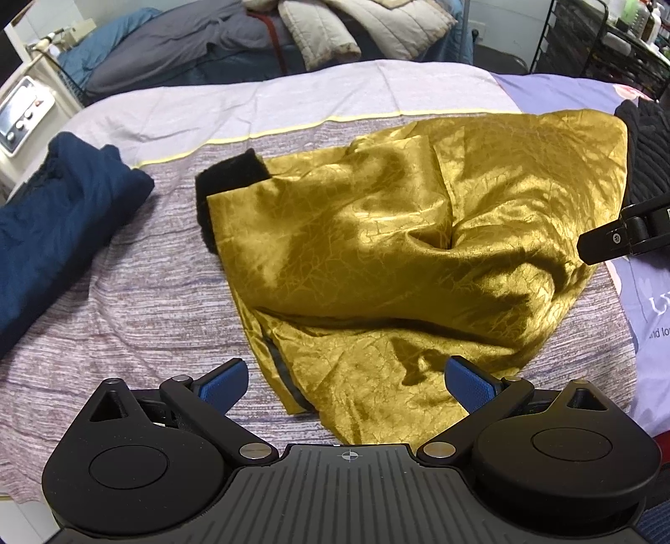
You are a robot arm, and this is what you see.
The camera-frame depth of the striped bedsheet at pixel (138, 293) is 35.4 cm.
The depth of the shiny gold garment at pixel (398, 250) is 20.5 cm.
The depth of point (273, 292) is 27.8 cm.
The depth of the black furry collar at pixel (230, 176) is 35.1 cm.
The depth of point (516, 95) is 44.0 cm.
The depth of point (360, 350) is 25.5 cm.
